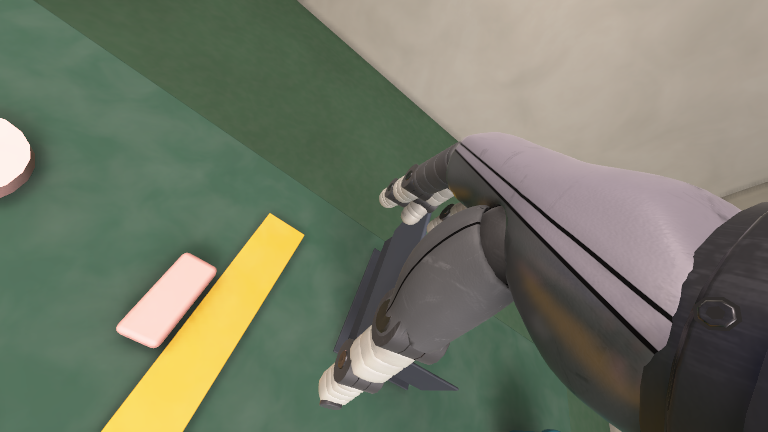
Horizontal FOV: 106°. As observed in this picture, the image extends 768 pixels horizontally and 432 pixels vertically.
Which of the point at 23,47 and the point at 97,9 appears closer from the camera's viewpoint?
the point at 23,47

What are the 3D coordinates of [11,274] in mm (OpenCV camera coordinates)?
(-286, 45, 225)

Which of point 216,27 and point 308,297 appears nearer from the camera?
point 308,297

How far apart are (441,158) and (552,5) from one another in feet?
6.560

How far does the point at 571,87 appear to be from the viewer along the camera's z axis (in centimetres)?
180.7

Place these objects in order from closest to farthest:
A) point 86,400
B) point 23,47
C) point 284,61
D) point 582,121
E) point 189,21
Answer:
point 86,400 → point 23,47 → point 189,21 → point 284,61 → point 582,121

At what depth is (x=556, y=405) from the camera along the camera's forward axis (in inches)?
19.69

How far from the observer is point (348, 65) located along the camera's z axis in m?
1.917

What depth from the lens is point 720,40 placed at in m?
1.469

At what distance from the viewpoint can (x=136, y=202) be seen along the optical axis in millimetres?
290

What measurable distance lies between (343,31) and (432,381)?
2.206m

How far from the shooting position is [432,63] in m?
1.945

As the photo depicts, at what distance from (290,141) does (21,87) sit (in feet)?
3.712

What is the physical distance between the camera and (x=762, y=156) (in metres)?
1.771

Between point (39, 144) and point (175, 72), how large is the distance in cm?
120.7

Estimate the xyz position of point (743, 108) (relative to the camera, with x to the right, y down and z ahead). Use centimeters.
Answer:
(201.0, -60.1, 163.4)

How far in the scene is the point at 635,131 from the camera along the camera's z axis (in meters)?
1.878

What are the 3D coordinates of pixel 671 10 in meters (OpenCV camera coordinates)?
(1.420, -1.015, 1.444)

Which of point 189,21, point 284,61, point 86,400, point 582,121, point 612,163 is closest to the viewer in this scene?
point 86,400

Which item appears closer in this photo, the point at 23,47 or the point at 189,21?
the point at 23,47

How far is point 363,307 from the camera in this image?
0.332 m

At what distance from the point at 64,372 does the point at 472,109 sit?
88.15 inches

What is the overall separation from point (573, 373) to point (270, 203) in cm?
36.6
